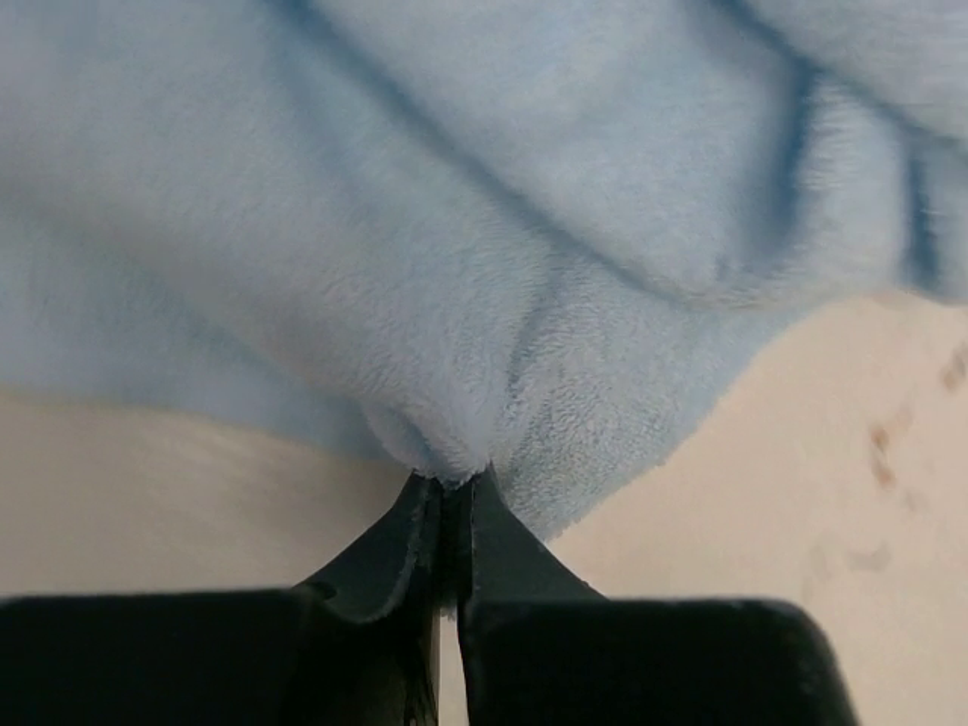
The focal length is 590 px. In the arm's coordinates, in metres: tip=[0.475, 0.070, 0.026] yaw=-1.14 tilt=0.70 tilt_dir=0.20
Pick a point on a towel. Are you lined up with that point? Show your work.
Towel: pixel (451, 238)
Going straight down, the gripper lands at: (456, 455)
Gap right in the image ≈ -0.002 m
Gap up in the image ≈ 0.056 m
Image right, in the arm's axes = (cos(yaw), sin(yaw)) = (cos(-1.14), sin(-1.14)) = (0.418, -0.909)
Image up, in the arm's axes = (-sin(yaw), cos(yaw)) = (0.909, 0.418)
Move = gap right × image right + gap up × image up = -0.002 × (0.418, -0.909) + 0.056 × (0.909, 0.418) = (0.050, 0.025) m
Goal = tip + move = (0.475, 0.070) + (0.050, 0.025) = (0.525, 0.095) m
Length of the move = √(0.050² + 0.025²) = 0.056 m
Lined up (within 0.02 m)? 0.056 ≥ 0.02, so no
